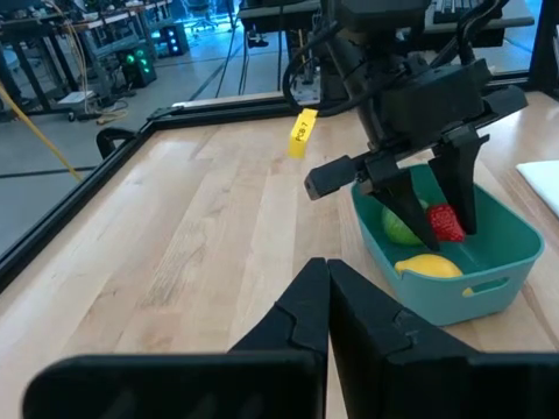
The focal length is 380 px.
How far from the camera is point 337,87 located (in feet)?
2.309

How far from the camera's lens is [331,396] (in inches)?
9.59

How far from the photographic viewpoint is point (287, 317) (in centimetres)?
7.1

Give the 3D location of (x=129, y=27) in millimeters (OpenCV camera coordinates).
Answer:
(-1779, -2172, 4559)

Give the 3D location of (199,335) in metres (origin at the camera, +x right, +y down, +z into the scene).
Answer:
(-0.064, 0.103, 0.307)

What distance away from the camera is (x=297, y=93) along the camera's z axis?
775mm

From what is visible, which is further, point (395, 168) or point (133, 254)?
point (133, 254)

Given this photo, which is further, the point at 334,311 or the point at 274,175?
the point at 274,175

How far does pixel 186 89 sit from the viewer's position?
395.2 cm

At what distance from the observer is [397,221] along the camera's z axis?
1.081ft

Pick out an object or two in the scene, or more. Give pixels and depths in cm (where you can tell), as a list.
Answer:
- strawberry (446, 221): 29.9 cm
- round green fruit (400, 225)
- yellow tag (301, 130): 26.7 cm

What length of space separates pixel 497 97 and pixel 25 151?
4011mm

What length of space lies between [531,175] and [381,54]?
0.263 meters

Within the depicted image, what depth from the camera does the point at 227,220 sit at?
1.467 ft

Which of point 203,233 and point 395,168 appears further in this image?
point 203,233

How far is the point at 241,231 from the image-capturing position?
42.4 cm

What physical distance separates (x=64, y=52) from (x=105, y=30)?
54.1 cm

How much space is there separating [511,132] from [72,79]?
4554 mm
